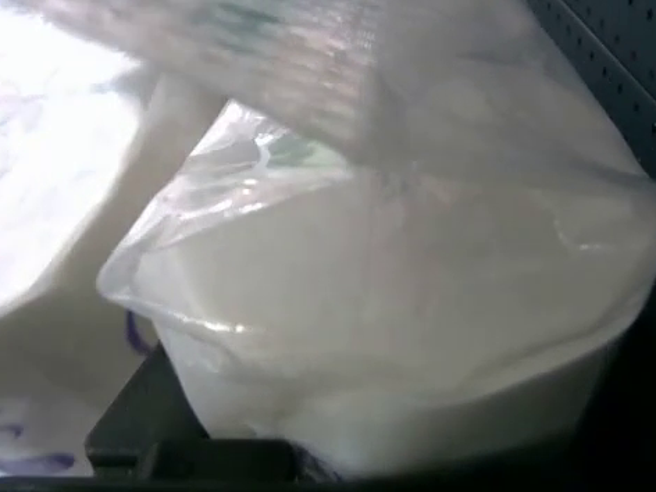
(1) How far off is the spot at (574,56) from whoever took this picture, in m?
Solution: About 0.332 metres.
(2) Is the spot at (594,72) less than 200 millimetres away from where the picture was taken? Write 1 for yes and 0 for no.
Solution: 0
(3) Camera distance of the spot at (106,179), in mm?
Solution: Looks like 105 millimetres.
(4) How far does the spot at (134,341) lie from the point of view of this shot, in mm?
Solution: Close to 105 millimetres.
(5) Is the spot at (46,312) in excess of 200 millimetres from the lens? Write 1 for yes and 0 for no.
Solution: 0
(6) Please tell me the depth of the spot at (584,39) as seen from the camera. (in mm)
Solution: The spot at (584,39) sits about 321 millimetres away.
